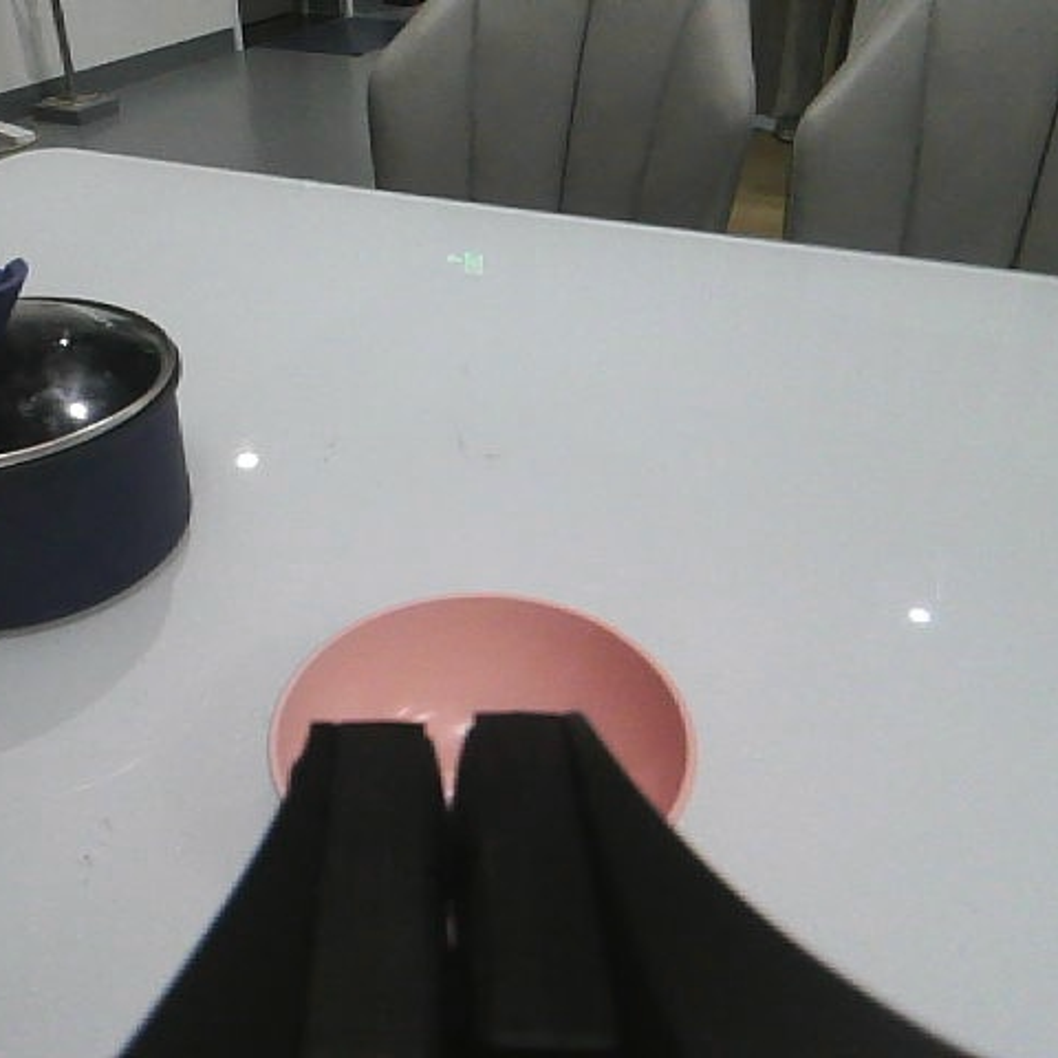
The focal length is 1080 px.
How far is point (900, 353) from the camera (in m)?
0.700
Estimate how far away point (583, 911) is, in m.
0.086
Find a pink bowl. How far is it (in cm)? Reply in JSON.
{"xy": [433, 662], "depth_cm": 40.4}
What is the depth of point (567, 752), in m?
0.107
